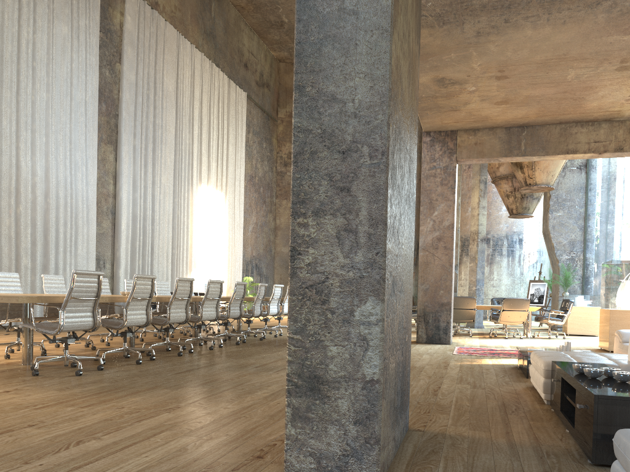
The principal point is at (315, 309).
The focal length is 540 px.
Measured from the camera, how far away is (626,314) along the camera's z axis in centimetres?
895

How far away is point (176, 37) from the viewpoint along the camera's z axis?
638 inches

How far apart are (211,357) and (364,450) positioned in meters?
4.83

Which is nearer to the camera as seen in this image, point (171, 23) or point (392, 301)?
point (392, 301)

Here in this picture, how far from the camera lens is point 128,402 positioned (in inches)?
158

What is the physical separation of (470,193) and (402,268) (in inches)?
832

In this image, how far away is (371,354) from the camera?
7.78ft

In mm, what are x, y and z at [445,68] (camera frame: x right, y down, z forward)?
(1713, -3154, 7084)

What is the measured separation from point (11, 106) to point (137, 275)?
7.00 m

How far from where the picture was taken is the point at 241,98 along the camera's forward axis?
2074cm

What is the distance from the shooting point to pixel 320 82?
7.92 ft

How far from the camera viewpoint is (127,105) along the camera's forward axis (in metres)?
14.0

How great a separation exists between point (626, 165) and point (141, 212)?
555 inches

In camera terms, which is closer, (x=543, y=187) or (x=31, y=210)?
(x=31, y=210)

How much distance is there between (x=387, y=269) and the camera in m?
2.39

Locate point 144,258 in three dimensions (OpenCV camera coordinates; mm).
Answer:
(-4724, -1402, 14959)

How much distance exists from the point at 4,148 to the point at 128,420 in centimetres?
929

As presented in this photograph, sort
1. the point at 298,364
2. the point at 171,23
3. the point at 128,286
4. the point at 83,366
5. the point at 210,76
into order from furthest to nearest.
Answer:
the point at 210,76 → the point at 171,23 → the point at 128,286 → the point at 83,366 → the point at 298,364

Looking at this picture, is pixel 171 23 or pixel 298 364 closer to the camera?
pixel 298 364

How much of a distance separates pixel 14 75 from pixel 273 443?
1084 cm

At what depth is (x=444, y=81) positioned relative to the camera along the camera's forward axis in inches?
296

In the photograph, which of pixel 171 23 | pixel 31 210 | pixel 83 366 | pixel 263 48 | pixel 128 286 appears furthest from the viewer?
pixel 263 48

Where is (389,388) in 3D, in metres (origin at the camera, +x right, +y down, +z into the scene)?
(0.36, 0.38, 2.58)
